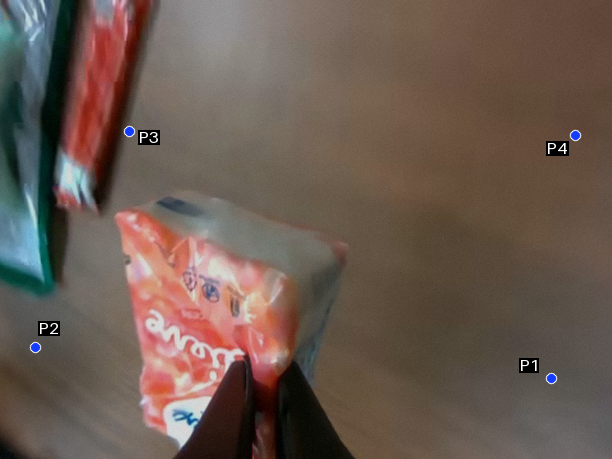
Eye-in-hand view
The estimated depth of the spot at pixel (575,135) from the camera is 160 millimetres.
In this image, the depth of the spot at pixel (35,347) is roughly 314 millimetres.
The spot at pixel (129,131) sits 229 millimetres from the camera.
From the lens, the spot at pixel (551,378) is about 185 millimetres away.
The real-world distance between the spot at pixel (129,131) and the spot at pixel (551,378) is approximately 241 millimetres.
